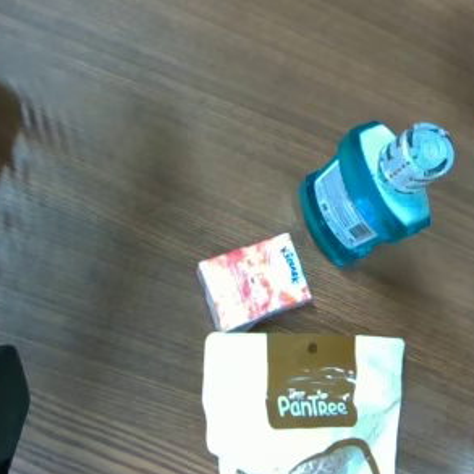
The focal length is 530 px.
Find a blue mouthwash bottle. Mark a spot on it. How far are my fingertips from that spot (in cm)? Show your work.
Where the fingertips would meet: at (286, 374), depth ≈ 9.5 cm
Blue mouthwash bottle: at (364, 194), depth ≈ 32.0 cm
Ahead = object depth − fingertip depth = 32.0 − 9.5 = 22.5 cm
Right of the fingertips ≈ 4.5 cm
Down from the fingertips ≈ -3.0 cm
Total distance = √(ahead² + right² + down²) = √(22.5² + 4.5² + (-3.0)²) = 23.1 cm
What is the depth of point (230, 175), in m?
0.43
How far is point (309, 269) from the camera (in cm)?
42.5
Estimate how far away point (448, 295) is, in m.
0.45
